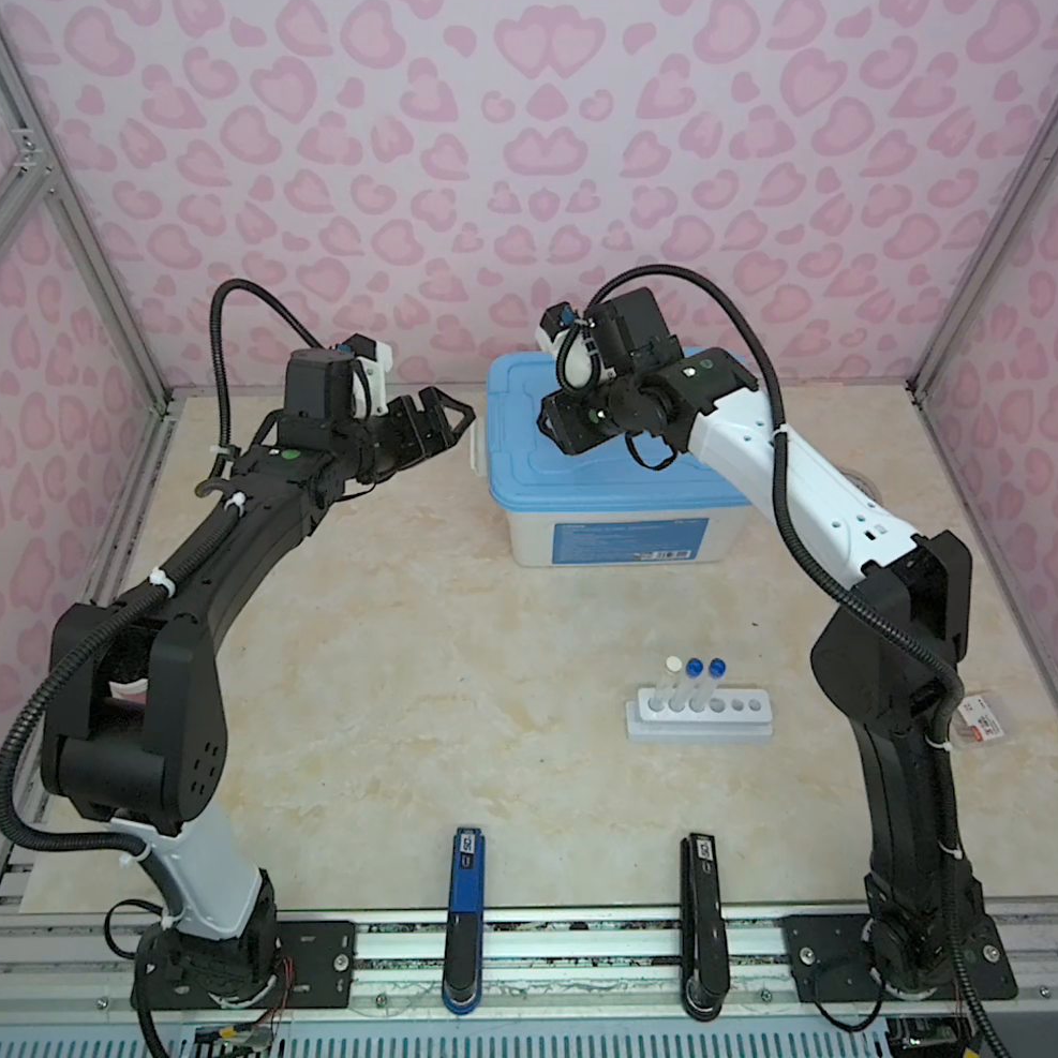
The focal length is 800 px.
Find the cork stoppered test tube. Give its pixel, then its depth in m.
(673, 665), 0.769 m
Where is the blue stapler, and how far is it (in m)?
(465, 915), 0.763 m
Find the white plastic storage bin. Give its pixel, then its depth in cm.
(682, 536), 95.6 cm
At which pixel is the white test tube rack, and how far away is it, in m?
(732, 714), 0.858 m
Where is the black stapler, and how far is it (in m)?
(704, 981), 0.689 m
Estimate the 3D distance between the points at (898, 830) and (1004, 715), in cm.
35.1
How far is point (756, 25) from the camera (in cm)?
87.8
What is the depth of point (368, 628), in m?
0.98
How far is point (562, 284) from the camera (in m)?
1.13
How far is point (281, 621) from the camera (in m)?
0.98
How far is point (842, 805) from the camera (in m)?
0.84
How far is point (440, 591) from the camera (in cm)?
101.1
